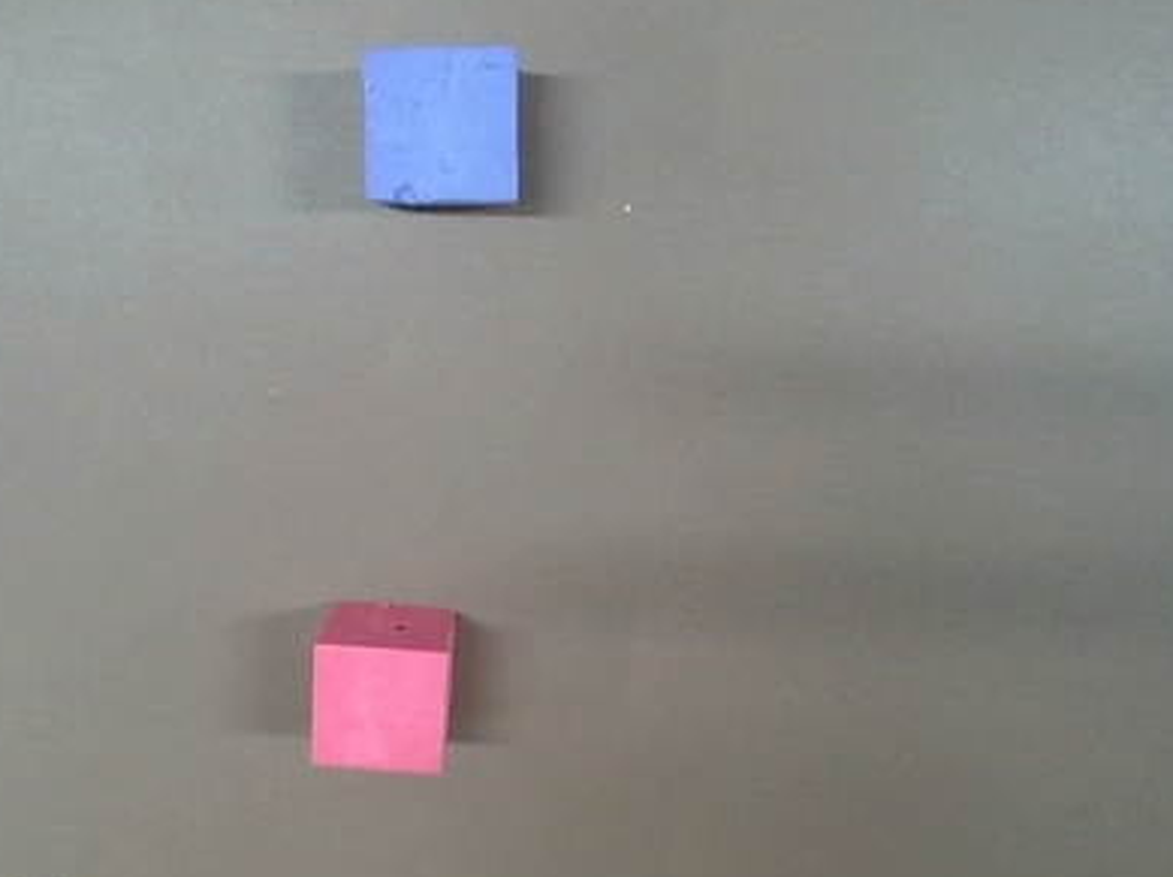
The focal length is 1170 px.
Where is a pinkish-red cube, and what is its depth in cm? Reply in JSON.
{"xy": [384, 688], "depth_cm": 52.1}
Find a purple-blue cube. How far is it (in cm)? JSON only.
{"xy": [444, 128], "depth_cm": 46.4}
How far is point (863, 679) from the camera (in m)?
0.579
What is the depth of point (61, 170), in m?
0.525
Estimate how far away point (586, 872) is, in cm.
60.6
